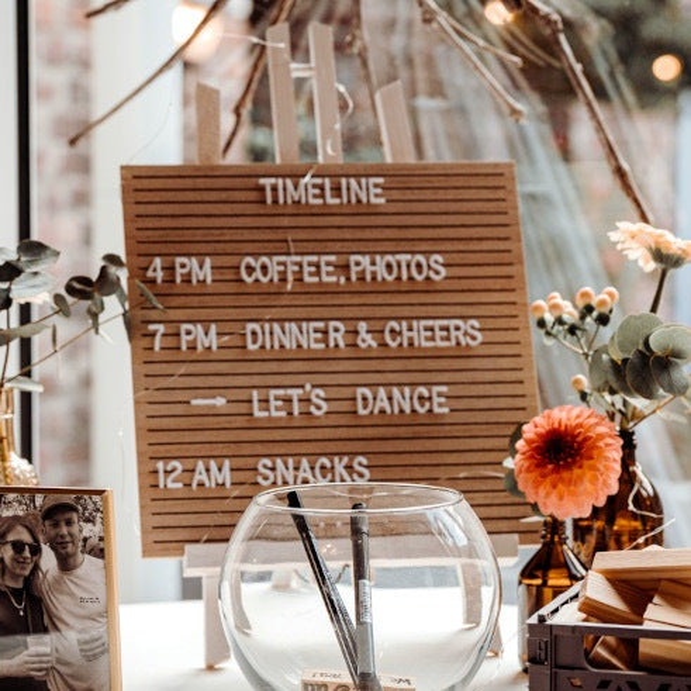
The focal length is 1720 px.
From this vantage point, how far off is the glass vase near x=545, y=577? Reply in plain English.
I'd say 1.21 metres.
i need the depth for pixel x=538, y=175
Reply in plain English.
1.70 metres, roughly.
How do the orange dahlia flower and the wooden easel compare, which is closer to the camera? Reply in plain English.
The closer one is the orange dahlia flower.
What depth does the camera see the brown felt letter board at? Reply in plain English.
About 1.33 metres from the camera.
